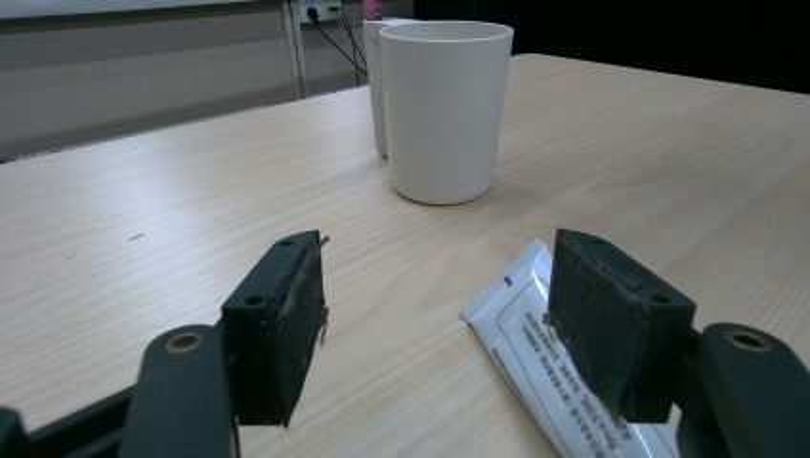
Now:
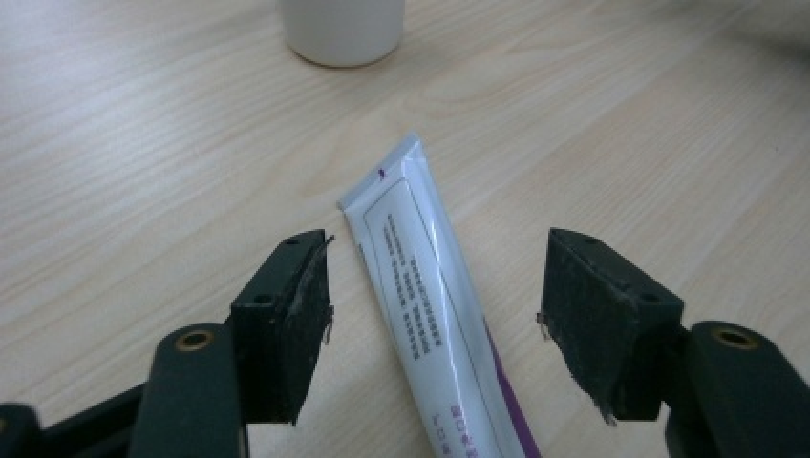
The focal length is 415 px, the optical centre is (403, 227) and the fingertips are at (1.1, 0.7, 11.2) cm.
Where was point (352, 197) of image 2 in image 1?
[477, 306]
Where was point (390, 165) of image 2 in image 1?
[517, 271]
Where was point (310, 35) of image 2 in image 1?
[414, 175]
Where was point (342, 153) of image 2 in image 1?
[456, 272]
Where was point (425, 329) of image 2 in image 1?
[606, 423]
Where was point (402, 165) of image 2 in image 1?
[531, 268]
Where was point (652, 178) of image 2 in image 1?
[790, 289]
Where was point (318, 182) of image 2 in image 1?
[437, 296]
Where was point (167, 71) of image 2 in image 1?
[284, 215]
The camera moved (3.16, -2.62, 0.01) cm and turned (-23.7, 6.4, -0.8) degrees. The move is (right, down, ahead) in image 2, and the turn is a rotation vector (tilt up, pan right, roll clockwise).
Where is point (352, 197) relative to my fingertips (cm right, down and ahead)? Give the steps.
Same point in image 1: (477, 306)
Lens distortion: small
Without the rotation = (477, 306) rotated by (23.7, -6.4, 0.8) degrees = (430, 132)
Disparity in x = 430 - 352 = 78 px
Pixels from centre = 430 - 403 = 27 px
Depth = (focal length × move right - pixels from centre × move ahead) / disparity = (415 × 3.16 - 27 × 0.01) / 78 = (1311.4 - 0.27) / 78 = 1311.13 / 78 = 16.8 cm
Right of the camera = (x - centre x) × depth / focal length = (352 - 403) × 16.8 / 415 = -2.1 cm
Down from the camera = (y - centre y) × depth / focal length = (197 - 227) × 16.8 / 415 = -1.2 cm
Offset = (right, down, depth) - fingertips = (-2.1, -1.2, 16.8) - (1.1, 0.7, 11.2) = (-3.2, -1.9, 5.6) cm
Between the fingers? no
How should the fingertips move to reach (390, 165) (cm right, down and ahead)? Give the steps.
Same point in image 1: (517, 271)
Lens distortion: small
Without the rotation = (517, 271) rotated by (23.7, -6.4, 0.8) degrees = (472, 97)
Disparity in x = 472 - 390 = 82 px
Pixels from centre = 472 - 403 = 69 px
Depth = (focal length × move right - pixels from centre × move ahead) / disparity = (415 × 3.16 - 69 × 0.01) / 82 = (1311.4 - 0.69) / 82 = 1310.71 / 82 = 16.0 cm
Right of the camera = (x - centre x) × depth / focal length = (390 - 403) × 16.0 / 415 = -0.5 cm
Down from the camera = (y - centre y) × depth / focal length = (165 - 227) × 16.0 / 415 = -2.4 cm
Offset = (right, down, depth) - fingertips = (-0.5, -2.4, 16.0) - (1.1, 0.7, 11.2) = (-1.6, -3.1, 4.8) cm
Between the fingers? no
